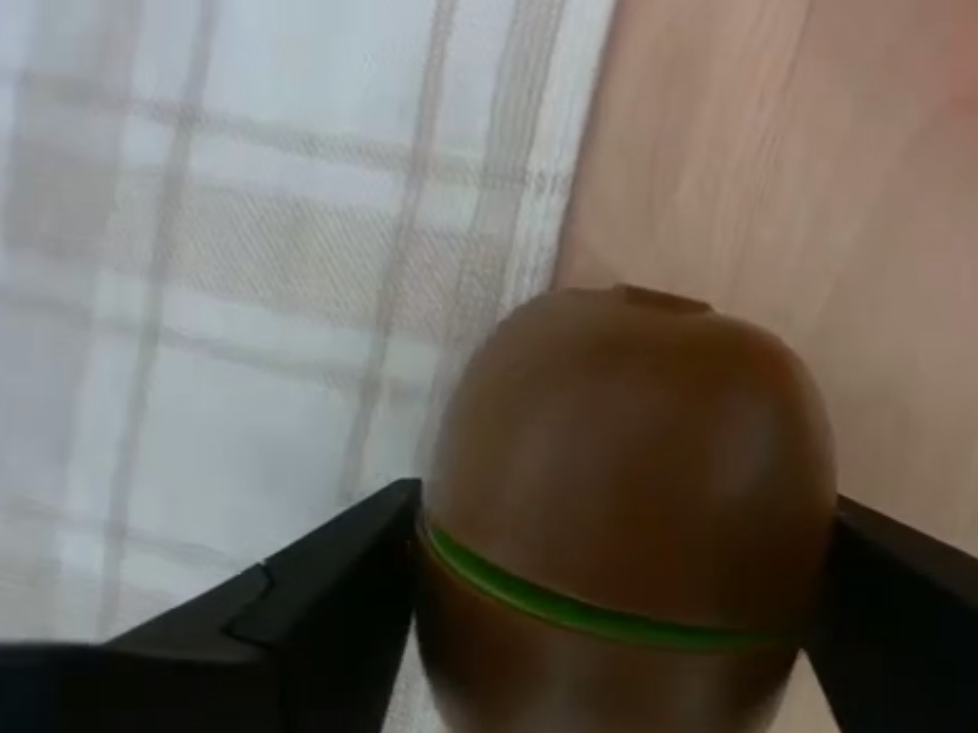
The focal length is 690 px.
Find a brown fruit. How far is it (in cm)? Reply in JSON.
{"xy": [630, 529], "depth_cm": 7.3}
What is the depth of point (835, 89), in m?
0.098
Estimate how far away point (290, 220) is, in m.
0.102
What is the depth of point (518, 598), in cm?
7.5
